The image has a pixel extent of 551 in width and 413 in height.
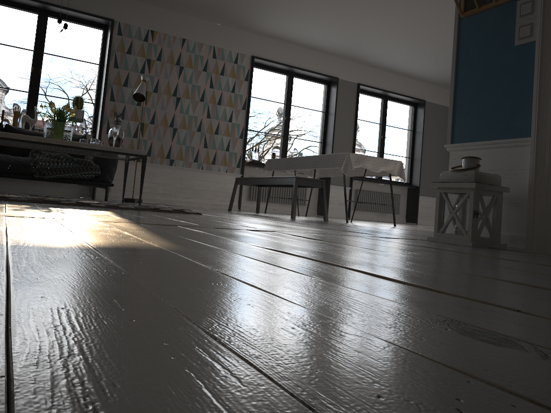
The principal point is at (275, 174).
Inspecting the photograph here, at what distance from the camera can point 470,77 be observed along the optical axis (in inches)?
115

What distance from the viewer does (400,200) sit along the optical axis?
995cm

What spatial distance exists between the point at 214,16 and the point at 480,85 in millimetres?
5485

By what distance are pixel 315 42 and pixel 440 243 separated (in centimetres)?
635

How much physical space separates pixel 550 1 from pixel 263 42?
6.10 metres

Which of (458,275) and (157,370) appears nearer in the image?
(157,370)

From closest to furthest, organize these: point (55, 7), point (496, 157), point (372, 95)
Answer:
1. point (496, 157)
2. point (55, 7)
3. point (372, 95)

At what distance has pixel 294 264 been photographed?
1000 millimetres

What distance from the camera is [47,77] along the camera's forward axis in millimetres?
34578

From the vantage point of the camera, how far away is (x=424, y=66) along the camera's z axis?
9.01 m

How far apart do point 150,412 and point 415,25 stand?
24.9 ft

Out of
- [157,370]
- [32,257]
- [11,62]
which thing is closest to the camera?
[157,370]

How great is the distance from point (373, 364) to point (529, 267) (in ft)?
4.27

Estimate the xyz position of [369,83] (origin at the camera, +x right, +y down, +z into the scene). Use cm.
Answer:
(185, -178, 936)

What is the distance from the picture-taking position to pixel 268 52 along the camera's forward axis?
8252 millimetres

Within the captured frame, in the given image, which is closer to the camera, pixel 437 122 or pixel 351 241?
pixel 351 241

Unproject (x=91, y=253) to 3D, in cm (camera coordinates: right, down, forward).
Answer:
(-35, 15, 90)

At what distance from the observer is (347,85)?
9.09 metres

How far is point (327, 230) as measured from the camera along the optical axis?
2784 mm

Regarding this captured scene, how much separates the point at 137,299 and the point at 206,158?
7.19 m

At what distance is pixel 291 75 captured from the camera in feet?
28.5

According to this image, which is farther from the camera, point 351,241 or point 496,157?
point 496,157

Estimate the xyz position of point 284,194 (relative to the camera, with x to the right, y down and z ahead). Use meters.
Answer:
(0.16, 0.38, 8.62)
